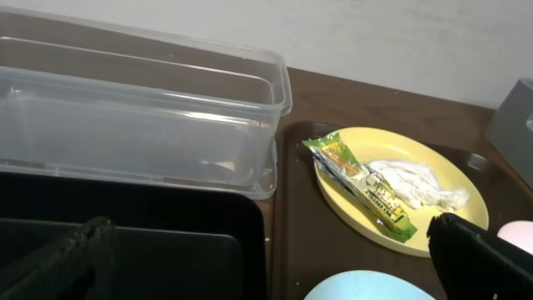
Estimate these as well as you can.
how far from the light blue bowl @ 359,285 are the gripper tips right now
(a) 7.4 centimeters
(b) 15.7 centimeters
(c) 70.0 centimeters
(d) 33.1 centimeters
(b) 15.7 centimeters

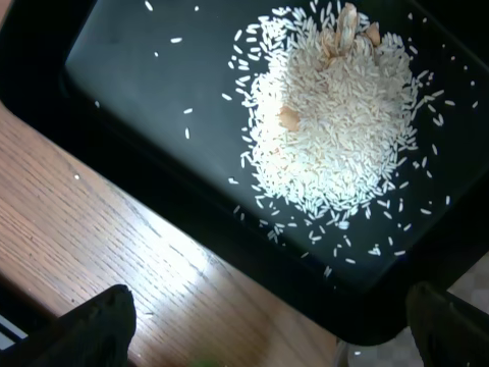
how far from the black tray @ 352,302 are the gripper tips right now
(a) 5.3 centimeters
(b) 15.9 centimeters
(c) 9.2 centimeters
(b) 15.9 centimeters

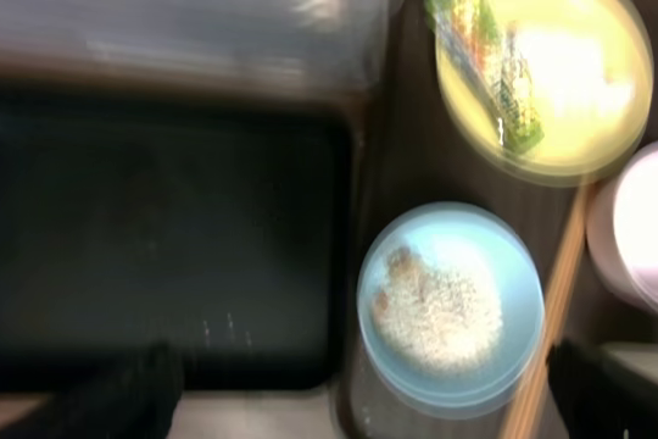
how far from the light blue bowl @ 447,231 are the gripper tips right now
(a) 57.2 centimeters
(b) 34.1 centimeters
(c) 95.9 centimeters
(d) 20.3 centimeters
(d) 20.3 centimeters

